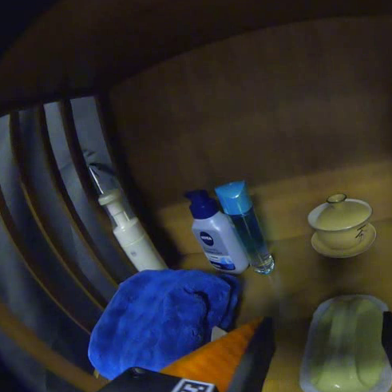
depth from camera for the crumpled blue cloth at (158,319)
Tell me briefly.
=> That's 24.1 cm.
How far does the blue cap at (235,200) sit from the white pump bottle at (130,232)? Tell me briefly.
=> Roughly 16.9 cm in a straight line.
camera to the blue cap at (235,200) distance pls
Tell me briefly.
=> Close to 31.0 cm.
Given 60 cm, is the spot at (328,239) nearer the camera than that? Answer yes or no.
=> yes
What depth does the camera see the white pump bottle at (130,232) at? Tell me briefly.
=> It's roughly 37.7 cm from the lens.
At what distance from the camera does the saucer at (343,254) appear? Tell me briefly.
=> The depth is 29.1 cm.
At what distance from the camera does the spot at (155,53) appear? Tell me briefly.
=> Roughly 33.4 cm from the viewpoint.
